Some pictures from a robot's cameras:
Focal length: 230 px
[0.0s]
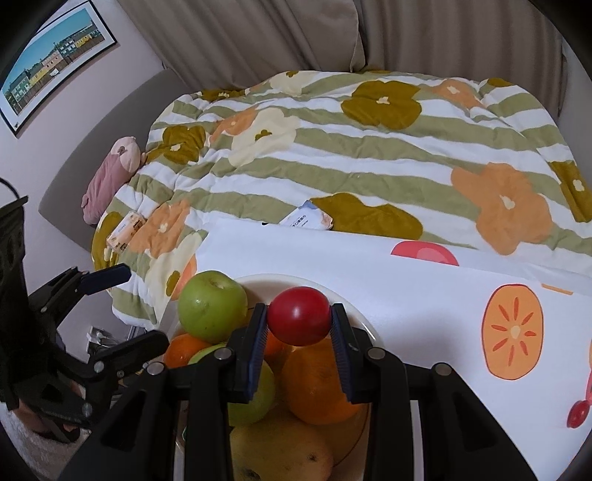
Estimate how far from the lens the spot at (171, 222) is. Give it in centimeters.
62.9 centimetres
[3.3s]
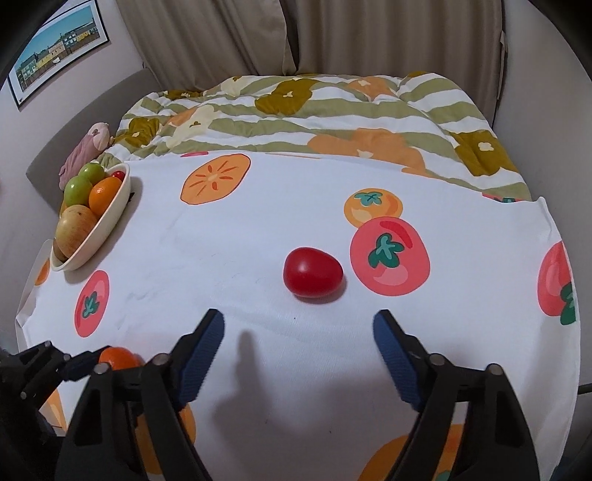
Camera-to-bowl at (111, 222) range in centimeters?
20.6 centimetres
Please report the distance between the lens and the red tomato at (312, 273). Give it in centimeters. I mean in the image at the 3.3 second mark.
12.8 centimetres
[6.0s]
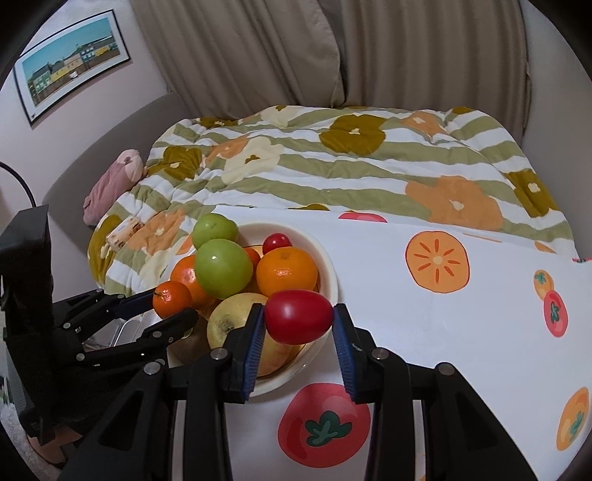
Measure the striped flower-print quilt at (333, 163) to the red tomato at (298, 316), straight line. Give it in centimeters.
66.7 centimetres
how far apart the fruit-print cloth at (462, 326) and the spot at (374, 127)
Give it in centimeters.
73.6 centimetres
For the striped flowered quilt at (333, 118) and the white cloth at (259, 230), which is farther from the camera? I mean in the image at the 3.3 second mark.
the striped flowered quilt
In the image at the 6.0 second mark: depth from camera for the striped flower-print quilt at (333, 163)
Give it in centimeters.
68.2 centimetres
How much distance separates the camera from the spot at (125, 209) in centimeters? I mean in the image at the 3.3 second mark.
24.4 centimetres
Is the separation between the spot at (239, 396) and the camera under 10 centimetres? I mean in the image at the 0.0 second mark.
yes
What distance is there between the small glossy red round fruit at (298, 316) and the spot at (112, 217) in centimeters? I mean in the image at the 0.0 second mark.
88.4 centimetres
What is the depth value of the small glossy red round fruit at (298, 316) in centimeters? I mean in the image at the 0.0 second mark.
10.3 centimetres
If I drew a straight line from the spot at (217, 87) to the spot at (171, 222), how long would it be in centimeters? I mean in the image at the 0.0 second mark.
99.1 centimetres
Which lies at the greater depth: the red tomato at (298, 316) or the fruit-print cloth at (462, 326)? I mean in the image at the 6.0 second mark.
the fruit-print cloth
